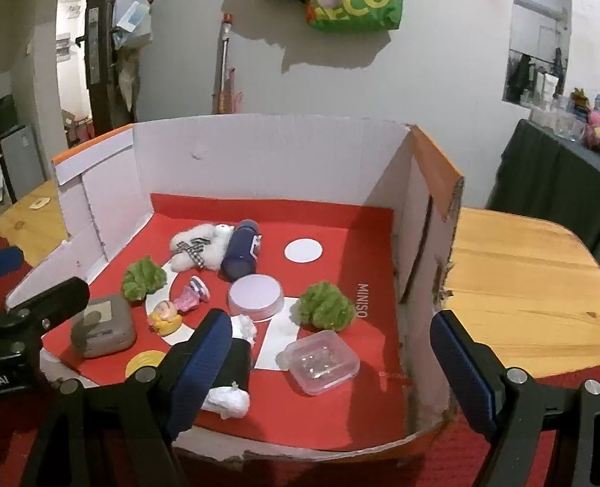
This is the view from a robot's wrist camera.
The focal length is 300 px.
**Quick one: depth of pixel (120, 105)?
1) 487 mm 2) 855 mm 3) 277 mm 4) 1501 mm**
2)

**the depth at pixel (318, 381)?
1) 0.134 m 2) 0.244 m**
1)

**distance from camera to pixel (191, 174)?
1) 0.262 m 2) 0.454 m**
1)

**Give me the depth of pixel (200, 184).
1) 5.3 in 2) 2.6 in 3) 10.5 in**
3)

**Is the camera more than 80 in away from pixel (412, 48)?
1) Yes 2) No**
2)

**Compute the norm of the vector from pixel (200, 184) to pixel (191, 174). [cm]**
1.3 cm

